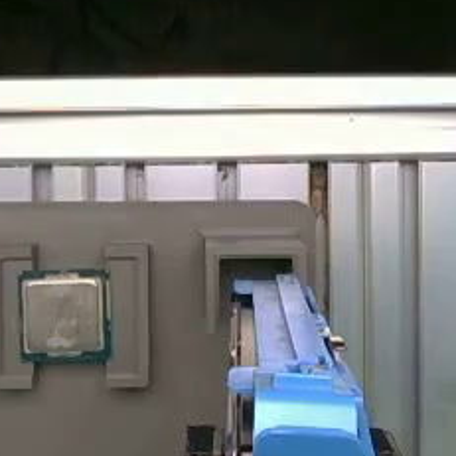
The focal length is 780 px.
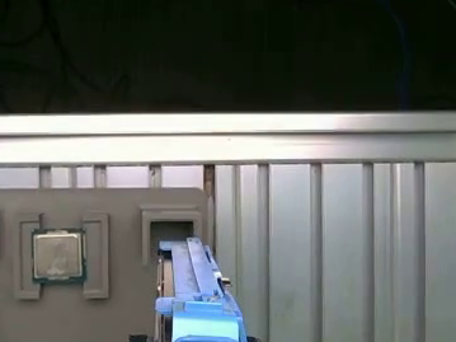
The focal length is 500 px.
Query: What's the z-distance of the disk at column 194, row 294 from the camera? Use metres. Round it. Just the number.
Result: 0.17
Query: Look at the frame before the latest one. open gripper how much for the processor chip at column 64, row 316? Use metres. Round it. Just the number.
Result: 0.04
